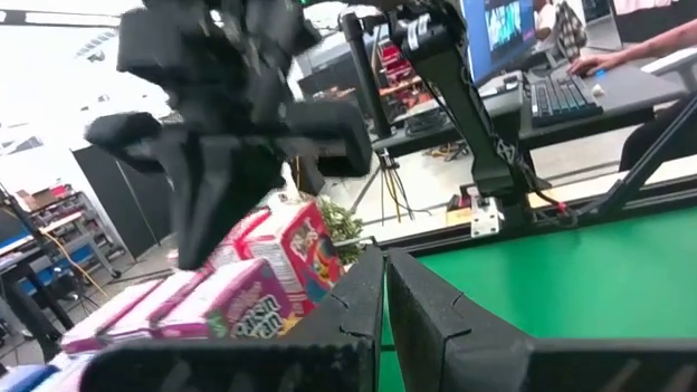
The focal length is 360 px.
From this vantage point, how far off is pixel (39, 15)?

2.46 m, roughly.

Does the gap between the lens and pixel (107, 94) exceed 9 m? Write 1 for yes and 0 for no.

0

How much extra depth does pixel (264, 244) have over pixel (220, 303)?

Pixel (264, 244) sits 0.09 m further back.

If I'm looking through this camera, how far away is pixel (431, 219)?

Looks like 0.81 m.

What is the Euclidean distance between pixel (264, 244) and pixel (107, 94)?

Somewhere around 5.36 m.

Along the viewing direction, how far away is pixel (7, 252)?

Looks like 2.77 m.

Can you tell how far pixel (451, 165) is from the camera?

Estimated at 3.55 m.

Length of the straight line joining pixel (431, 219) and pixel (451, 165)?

Around 2.89 m, point to point.

